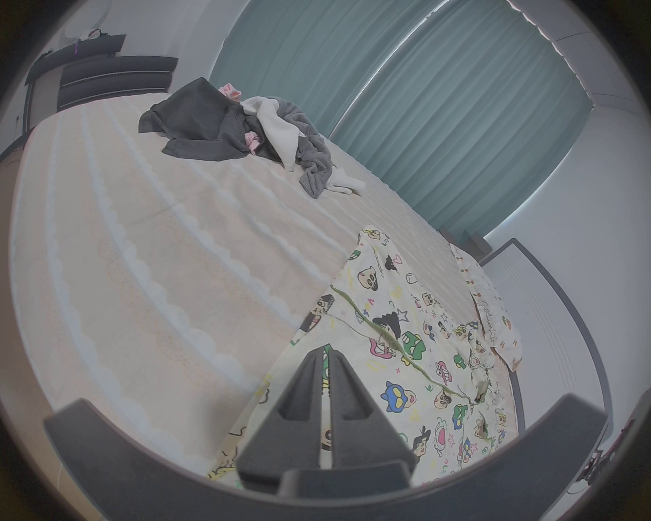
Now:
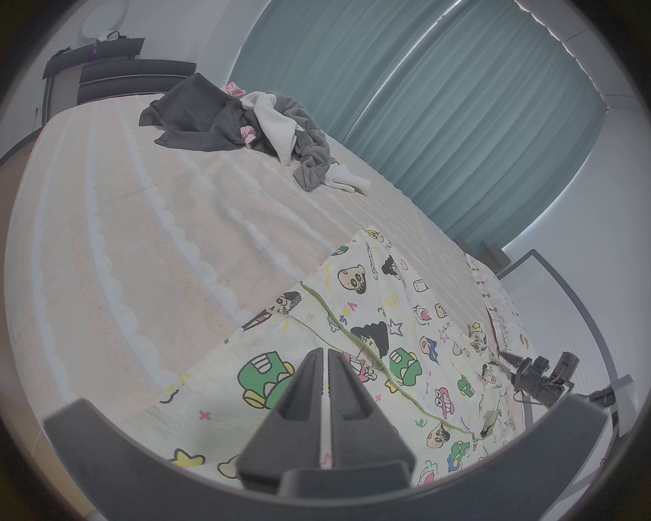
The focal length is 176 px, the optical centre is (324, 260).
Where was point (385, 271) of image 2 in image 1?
[388, 267]
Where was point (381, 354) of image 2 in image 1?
[397, 336]
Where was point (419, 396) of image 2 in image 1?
[426, 367]
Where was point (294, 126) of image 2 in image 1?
[297, 133]
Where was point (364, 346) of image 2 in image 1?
[383, 332]
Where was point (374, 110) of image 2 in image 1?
[361, 105]
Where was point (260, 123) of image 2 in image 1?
[264, 130]
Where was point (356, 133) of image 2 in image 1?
[342, 127]
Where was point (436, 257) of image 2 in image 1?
[425, 250]
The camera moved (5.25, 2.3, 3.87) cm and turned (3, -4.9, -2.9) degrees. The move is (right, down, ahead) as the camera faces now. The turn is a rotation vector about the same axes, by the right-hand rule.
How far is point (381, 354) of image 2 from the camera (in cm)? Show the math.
Match in image 1: (397, 336)
Lens distortion: too large to triangulate
Estimated depth ≈ 17.1 cm
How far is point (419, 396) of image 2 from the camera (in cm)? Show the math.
Match in image 1: (426, 367)
Lens distortion: too large to triangulate
Estimated depth ≈ 16.1 cm
